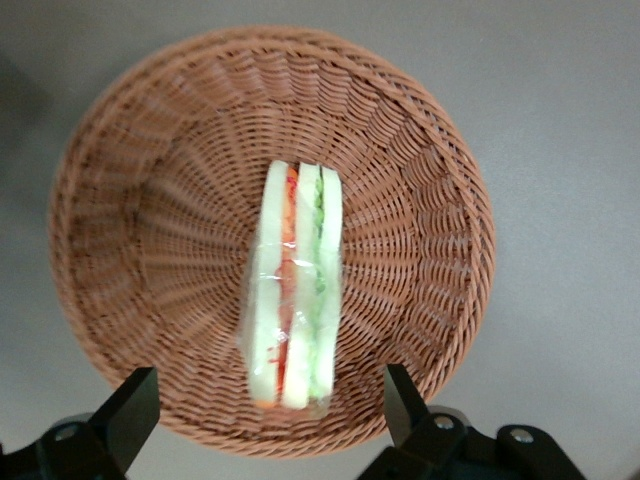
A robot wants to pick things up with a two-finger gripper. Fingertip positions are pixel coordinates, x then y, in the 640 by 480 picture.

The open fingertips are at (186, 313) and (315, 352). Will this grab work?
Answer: No

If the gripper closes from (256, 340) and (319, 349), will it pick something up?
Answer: No

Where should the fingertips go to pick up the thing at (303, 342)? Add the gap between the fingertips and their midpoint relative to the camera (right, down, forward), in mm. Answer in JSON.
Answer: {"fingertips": [[215, 316], [364, 319]], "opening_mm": 87, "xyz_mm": [-19, 42, 223]}

